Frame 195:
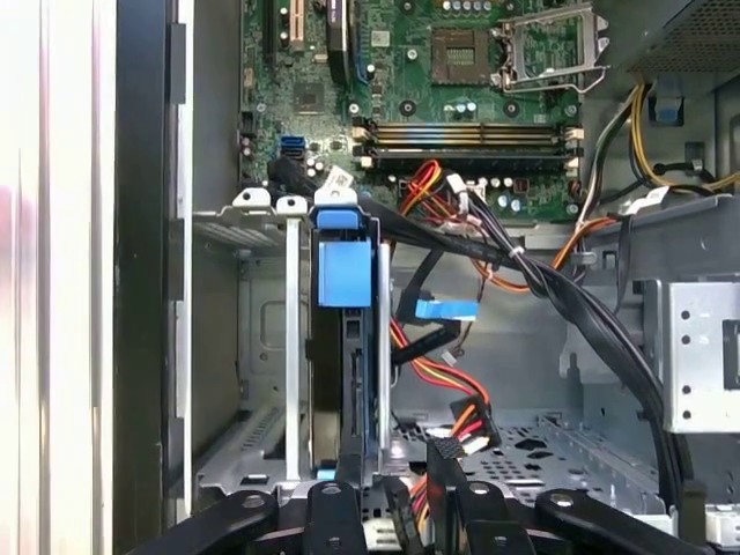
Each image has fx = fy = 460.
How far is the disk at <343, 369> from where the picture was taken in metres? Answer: About 0.191 m.
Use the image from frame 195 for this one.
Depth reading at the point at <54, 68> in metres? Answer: About 0.346 m.
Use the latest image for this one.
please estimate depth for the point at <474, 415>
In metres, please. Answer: About 0.201 m.
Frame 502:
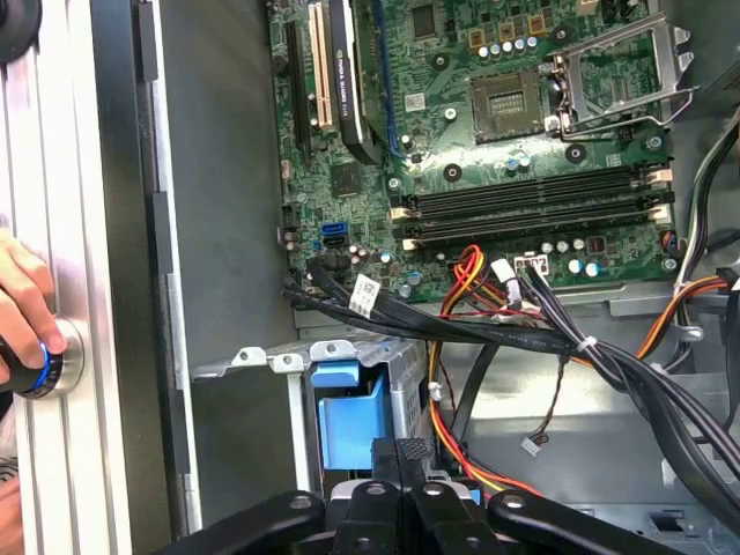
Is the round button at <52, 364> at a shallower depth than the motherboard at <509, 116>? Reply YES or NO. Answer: NO.
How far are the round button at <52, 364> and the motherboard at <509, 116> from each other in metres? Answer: About 0.397 m.
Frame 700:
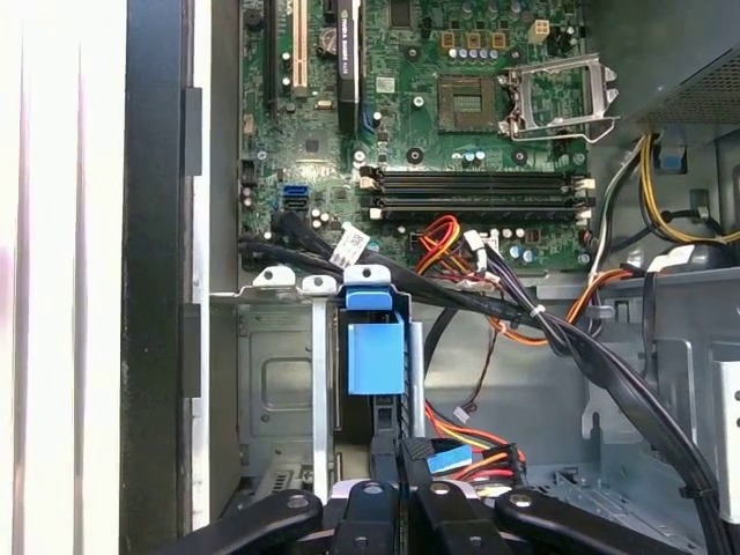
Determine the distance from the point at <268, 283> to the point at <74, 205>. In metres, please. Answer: About 0.237 m.
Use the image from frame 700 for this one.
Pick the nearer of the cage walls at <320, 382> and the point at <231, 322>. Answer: The cage walls at <320, 382>.
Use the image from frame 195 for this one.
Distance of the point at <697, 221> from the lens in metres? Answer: About 0.212 m.
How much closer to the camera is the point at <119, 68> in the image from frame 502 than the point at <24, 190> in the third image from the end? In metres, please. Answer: 0.170 m.
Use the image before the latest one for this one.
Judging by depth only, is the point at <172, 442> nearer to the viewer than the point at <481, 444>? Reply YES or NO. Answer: YES.
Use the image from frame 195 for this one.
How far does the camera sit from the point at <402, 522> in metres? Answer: About 0.159 m.
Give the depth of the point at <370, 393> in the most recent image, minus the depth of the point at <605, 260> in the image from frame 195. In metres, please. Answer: -0.119 m.
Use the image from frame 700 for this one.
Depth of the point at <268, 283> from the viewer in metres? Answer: About 0.167 m.
